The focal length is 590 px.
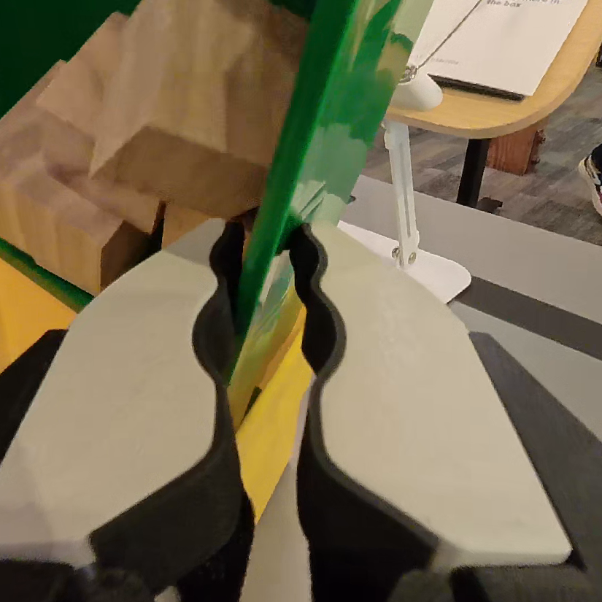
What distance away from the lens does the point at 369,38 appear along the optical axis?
95 mm

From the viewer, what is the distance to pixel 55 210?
0.171 meters

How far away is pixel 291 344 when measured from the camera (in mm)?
233

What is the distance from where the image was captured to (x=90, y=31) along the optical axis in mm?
198

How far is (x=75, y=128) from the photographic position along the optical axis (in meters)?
0.170
